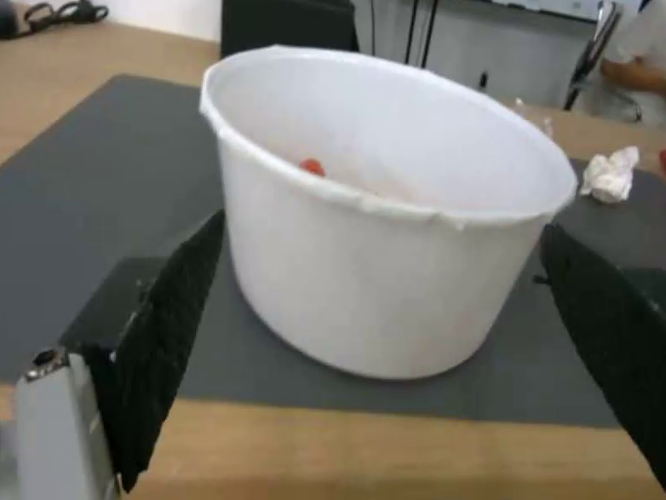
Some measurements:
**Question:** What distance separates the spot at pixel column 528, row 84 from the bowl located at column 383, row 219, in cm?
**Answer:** 336.2 centimeters.

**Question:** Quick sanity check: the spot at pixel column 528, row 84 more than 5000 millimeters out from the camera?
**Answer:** No.

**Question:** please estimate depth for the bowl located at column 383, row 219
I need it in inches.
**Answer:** 7.2 inches.

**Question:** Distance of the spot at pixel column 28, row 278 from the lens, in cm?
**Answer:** 25.6 centimeters.

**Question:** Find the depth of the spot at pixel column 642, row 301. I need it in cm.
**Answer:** 8.4 centimeters.

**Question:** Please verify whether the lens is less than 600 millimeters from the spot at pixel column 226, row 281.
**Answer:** Yes.

